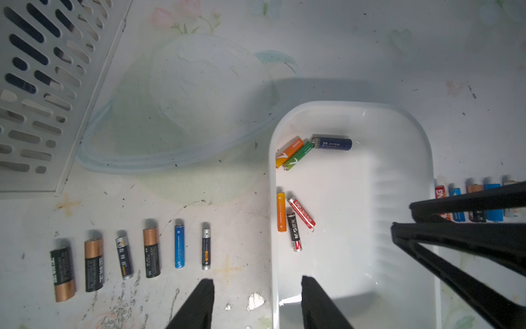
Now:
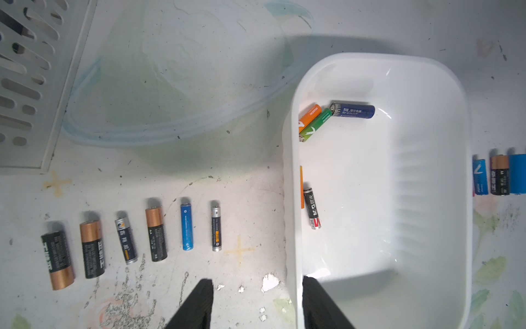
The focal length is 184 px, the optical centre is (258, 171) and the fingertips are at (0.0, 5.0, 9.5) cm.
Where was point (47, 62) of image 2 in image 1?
[69, 104]
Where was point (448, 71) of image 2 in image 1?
[408, 116]
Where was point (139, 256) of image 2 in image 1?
[134, 272]
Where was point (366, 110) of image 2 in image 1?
[344, 143]
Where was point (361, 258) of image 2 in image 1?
[343, 280]
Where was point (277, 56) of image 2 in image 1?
[265, 96]
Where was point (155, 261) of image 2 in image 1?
[149, 277]
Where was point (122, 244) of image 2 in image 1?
[120, 260]
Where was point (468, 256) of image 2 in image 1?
[436, 281]
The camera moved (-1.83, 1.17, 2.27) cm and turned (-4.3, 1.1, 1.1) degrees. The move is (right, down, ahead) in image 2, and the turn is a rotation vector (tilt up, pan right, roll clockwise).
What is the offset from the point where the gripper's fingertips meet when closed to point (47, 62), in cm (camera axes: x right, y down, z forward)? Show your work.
Match in image 1: (69, 104)
Lens distortion: small
Without the rotation = (69, 104) rotated by (4.3, -1.1, -1.1) degrees = (54, 90)
Shift in y = 90 - 62 = 28 px
Pixels from centre = 90 - 171 = -81 px
Depth = (focal length × move down - pixels from centre × move ahead) / shift = (184 × 1.17 - (-81) × 2.27) / 28 = (215.28 - (-183.87)) / 28 = 399.15 / 28 = 14.3 cm
Right of the camera ≈ -16.4 cm
Down from the camera ≈ -8.1 cm
From the fingertips = (right, down, depth) - fingertips = (-16.4, -8.1, 14.3) - (0.0, 5.0, 9.5) = (-16.4, -13.1, 4.8) cm
Between the fingers? no
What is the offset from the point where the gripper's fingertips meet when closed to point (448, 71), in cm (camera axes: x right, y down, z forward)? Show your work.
Match in image 1: (408, 116)
Lens distortion: small
Without the rotation = (408, 116) rotated by (4.3, -1.1, -1.1) degrees = (405, 99)
Shift in x = 405 - 448 = -43 px
Pixels from centre = 405 - 258 = 147 px
Depth = (focal length × move right - pixels from centre × move ahead) / shift = (184 × (-1.83) - 147 × 2.27) / (-43) = (-336.72 - 333.69) / (-43) = -670.41 / (-43) = 15.6 cm
Right of the camera ≈ 16.1 cm
Down from the camera ≈ -8.0 cm
From the fingertips = (right, down, depth) - fingertips = (16.1, -8.0, 15.6) - (0.0, 5.0, 9.5) = (16.1, -13.0, 6.1) cm
Between the fingers? no
